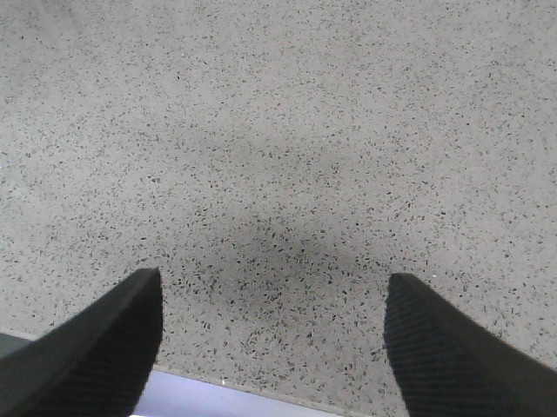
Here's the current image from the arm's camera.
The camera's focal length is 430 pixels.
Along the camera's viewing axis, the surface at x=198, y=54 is 0.351 meters out.
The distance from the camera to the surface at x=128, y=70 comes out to 0.347 meters.
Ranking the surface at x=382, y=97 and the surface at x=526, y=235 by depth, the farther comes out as the surface at x=382, y=97.
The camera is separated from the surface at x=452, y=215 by 0.282 meters.
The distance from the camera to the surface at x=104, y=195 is 0.301 meters.
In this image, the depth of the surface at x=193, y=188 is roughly 0.300 meters.
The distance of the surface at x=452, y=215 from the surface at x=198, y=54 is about 0.231 meters.
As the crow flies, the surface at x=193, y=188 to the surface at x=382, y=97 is 0.156 meters.
